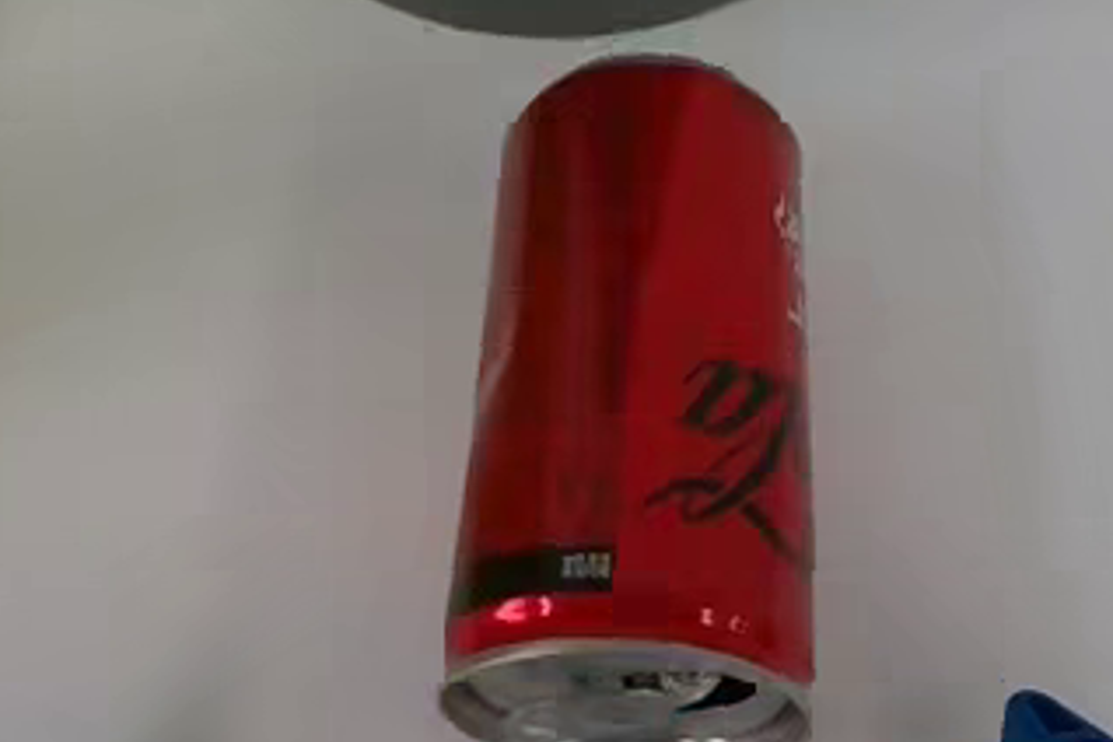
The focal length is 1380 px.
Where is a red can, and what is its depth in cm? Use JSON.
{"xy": [638, 491], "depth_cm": 18.2}
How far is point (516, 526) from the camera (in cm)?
18.5
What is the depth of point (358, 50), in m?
0.30
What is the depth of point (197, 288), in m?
0.27
